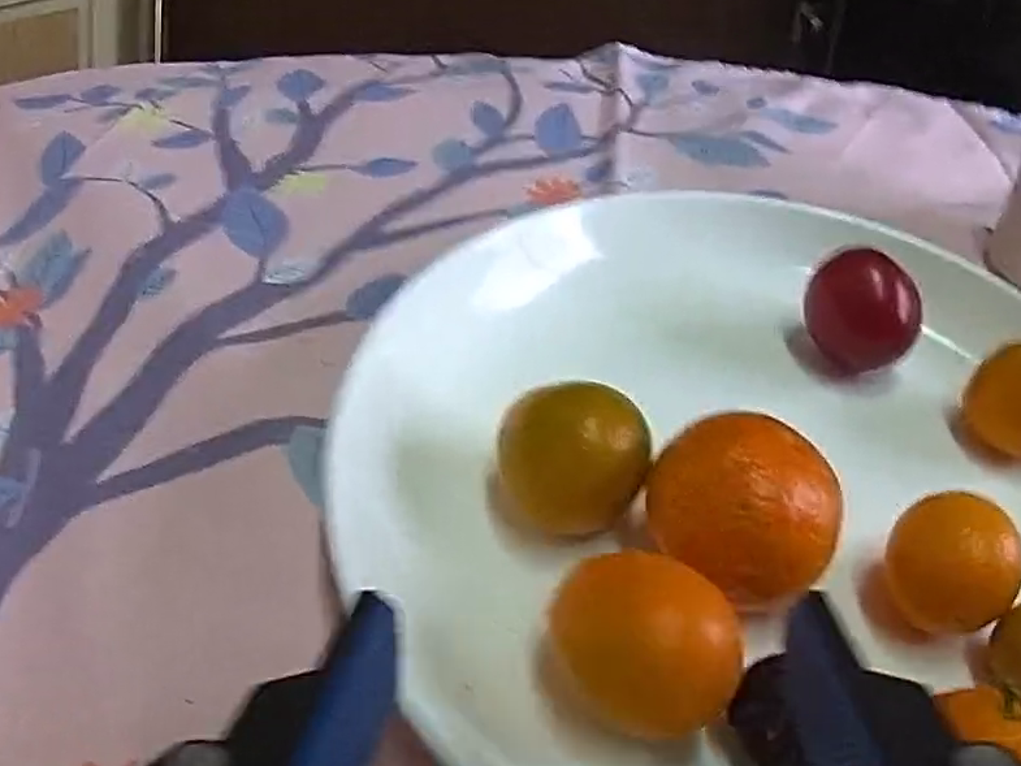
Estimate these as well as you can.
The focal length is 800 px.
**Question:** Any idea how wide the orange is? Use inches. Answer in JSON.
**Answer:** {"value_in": 1.6}

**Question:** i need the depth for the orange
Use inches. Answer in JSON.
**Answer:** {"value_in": 5.6}

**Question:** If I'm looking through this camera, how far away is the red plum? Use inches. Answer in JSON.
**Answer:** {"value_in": 9.5}

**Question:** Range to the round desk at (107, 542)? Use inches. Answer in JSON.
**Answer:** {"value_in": 7.1}

